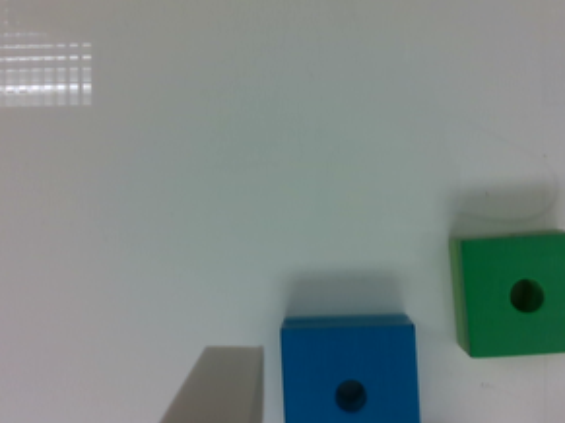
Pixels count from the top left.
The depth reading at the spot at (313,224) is 13.1 inches.
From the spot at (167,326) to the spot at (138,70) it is 5.7 inches.
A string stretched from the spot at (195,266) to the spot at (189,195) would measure 1.6 inches.
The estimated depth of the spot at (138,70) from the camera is 13.3 inches.
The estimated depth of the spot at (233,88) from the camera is 13.1 inches.
